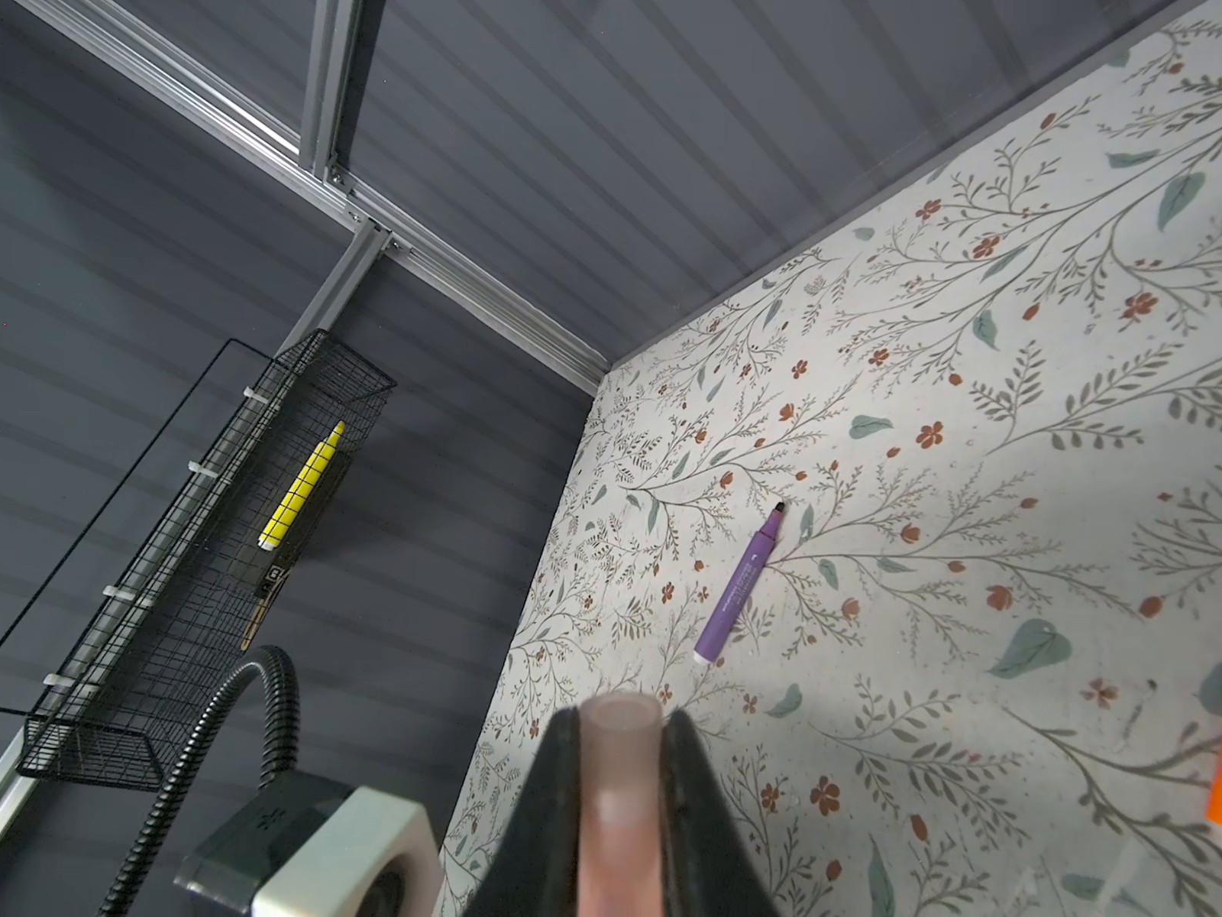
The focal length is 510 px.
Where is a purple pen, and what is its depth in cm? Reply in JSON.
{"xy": [745, 578], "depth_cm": 36.9}
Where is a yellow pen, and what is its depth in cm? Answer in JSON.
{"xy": [307, 479], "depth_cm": 46.9}
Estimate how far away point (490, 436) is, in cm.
75.0
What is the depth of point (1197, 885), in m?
0.166
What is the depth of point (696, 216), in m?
0.577
